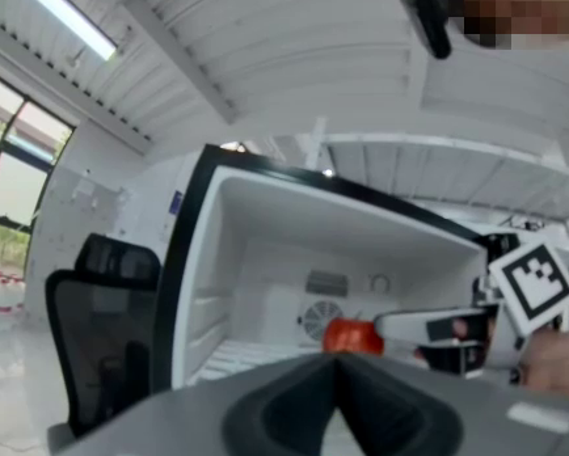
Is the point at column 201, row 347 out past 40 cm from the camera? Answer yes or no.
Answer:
no
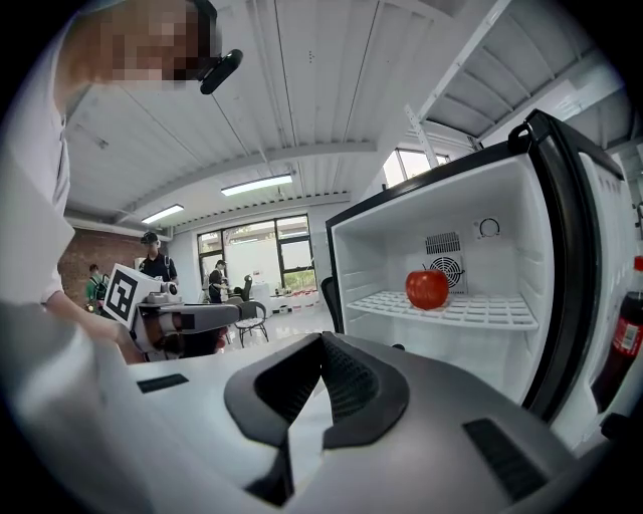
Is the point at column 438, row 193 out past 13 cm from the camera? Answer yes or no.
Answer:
yes
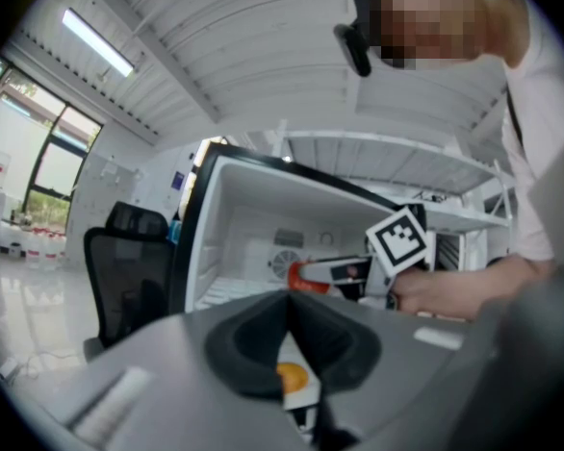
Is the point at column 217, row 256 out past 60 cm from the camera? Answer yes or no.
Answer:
no
